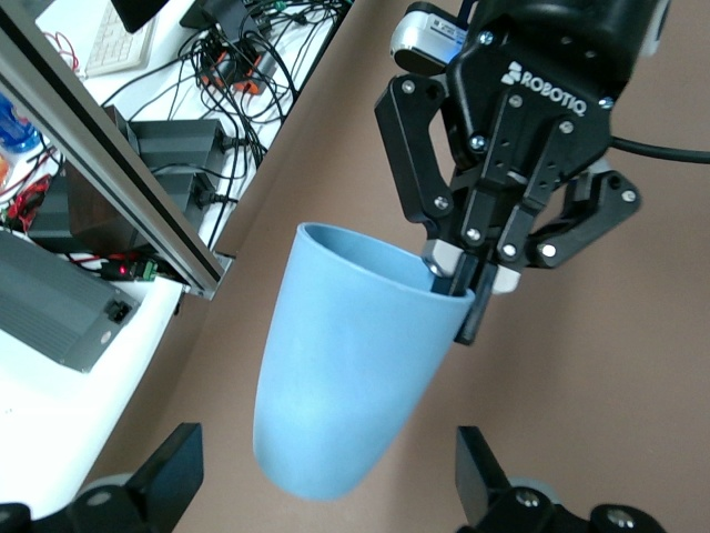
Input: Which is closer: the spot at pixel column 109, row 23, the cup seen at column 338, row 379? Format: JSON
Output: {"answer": "cup seen at column 338, row 379"}
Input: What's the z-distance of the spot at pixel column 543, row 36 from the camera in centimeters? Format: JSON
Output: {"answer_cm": 19.9}
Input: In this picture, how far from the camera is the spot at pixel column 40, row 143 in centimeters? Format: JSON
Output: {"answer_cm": 78.2}
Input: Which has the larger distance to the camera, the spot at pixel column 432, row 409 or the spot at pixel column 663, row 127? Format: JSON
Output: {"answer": "spot at pixel column 663, row 127"}
